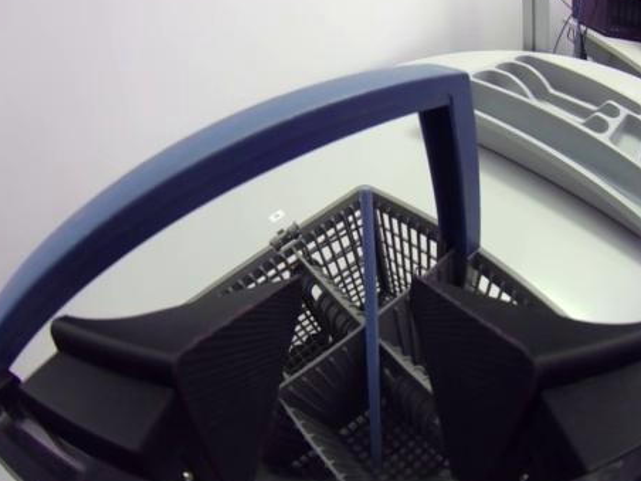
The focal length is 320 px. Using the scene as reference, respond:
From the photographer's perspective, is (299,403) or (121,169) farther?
(121,169)

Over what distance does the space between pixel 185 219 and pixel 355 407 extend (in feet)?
1.201

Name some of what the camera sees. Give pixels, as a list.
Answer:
- basket (342, 243)
- thin blue utensil handle (366, 292)

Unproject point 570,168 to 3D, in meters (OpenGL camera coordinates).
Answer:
(0.249, 0.068, -0.245)

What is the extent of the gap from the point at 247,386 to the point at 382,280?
184 mm

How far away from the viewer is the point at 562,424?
29 millimetres

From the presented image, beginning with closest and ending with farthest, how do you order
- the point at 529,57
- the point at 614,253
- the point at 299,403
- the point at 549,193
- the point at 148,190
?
the point at 148,190 < the point at 299,403 < the point at 614,253 < the point at 549,193 < the point at 529,57

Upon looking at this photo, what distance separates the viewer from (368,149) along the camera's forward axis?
0.432m

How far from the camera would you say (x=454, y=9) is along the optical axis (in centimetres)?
66.2

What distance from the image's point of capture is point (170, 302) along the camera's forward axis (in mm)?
339

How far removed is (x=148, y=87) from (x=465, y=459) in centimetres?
60.1

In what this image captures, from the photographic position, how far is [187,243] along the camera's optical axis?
403 mm

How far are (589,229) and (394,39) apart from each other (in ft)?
2.058

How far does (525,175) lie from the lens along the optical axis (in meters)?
0.316

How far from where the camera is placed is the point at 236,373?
0.219 feet

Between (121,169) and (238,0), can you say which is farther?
(121,169)

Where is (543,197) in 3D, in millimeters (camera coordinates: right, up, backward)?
(241, 42, -287)

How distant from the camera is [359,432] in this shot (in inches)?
7.43
